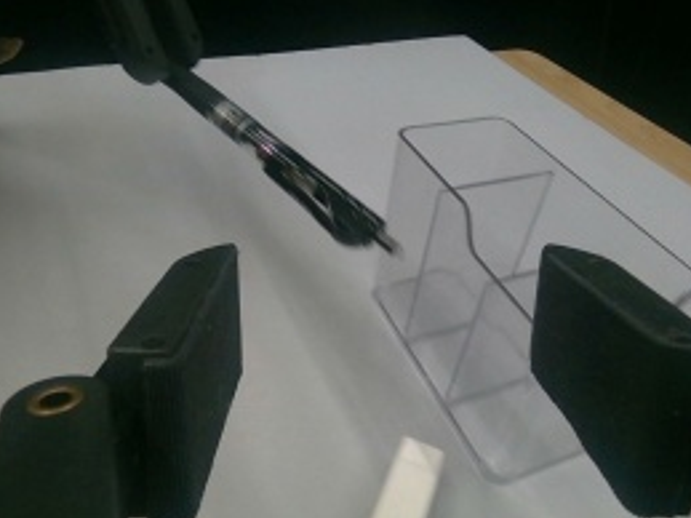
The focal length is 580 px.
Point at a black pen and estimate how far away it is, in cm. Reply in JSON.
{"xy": [318, 193], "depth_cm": 19.2}
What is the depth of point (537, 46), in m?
1.474
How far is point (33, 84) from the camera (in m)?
0.480
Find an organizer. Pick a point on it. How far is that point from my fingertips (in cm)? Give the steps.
Where the fingertips would meet: pixel (371, 284), depth ≈ 11.2 cm
Organizer: pixel (489, 201), depth ≈ 25.5 cm
Ahead = object depth − fingertip depth = 25.5 − 11.2 = 14.3 cm
Right of the fingertips ≈ 6.3 cm
Down from the fingertips ≈ -2.8 cm
Straight-line distance = √(ahead² + right² + down²) = √(14.3² + 6.3² + (-2.8)²) = 15.9 cm
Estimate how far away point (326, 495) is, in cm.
23.6
